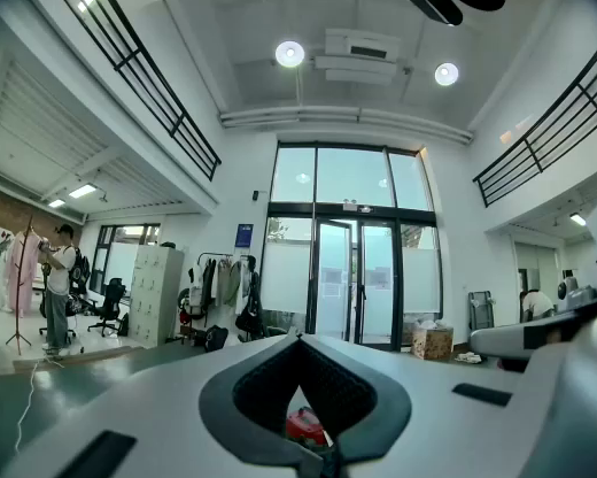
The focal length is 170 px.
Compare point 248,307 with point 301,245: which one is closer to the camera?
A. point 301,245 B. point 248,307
B. point 248,307

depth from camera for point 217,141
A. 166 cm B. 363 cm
B. 363 cm

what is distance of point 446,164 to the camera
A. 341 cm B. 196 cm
A. 341 cm

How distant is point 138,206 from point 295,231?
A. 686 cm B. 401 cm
B. 401 cm

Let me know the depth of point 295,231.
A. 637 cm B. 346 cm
B. 346 cm

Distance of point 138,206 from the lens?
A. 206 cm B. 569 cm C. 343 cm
C. 343 cm

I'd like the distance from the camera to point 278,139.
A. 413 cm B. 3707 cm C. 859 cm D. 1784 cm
A. 413 cm

